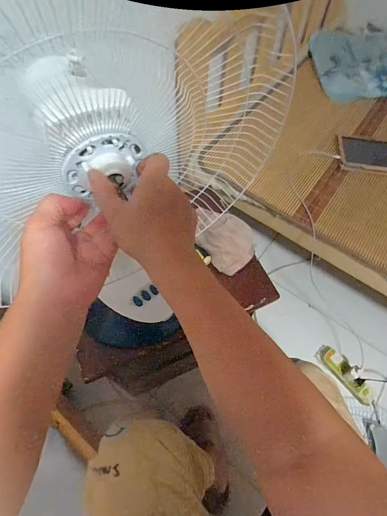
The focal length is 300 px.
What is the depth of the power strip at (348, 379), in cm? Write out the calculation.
Edges: (321, 346), (373, 400)
Real size ≈ 24.3 cm
Apparent size = √((373 - 321)² + (400 - 346)²) = 75 px
Distance from the camera = focal length × real size / apparent size = 300 × 24.3 / 75 = 97.2 cm
